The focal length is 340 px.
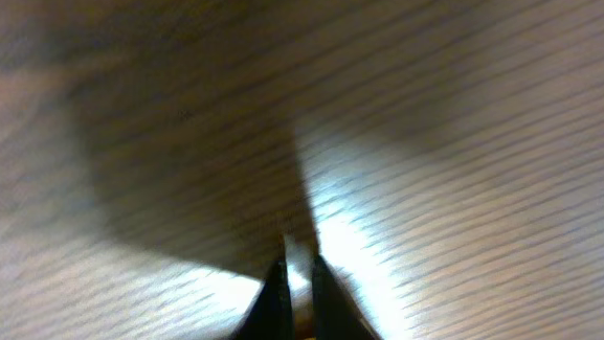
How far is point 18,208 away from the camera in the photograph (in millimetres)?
79

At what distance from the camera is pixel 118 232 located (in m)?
0.085

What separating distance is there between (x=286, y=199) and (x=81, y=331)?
7.2 centimetres

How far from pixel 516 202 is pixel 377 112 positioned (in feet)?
0.177

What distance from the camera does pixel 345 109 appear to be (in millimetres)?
81

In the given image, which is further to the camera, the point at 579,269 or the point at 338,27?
the point at 579,269

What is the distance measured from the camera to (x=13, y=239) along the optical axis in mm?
82

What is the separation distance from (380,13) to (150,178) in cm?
6.5

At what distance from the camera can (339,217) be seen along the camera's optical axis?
9.4 centimetres

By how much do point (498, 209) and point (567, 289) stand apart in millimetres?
51

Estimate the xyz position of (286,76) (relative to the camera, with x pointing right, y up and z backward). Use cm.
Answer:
(-0.4, 2.1, -7.5)

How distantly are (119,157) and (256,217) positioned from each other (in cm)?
3.6

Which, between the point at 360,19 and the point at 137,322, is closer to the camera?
the point at 360,19

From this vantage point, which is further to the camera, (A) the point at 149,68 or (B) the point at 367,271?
(B) the point at 367,271

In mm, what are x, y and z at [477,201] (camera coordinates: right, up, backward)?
(50, -9, -99)

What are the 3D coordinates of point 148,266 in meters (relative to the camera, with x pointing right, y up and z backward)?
(-0.042, -0.026, -0.091)

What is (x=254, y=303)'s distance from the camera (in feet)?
0.225

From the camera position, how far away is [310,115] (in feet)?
0.263

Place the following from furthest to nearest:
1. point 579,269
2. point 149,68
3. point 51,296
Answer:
point 579,269 > point 51,296 > point 149,68

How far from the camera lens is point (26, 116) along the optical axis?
0.070 m

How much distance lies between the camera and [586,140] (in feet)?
0.314

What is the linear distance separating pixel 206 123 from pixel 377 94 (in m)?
0.040

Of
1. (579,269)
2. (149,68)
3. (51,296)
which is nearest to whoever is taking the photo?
(149,68)
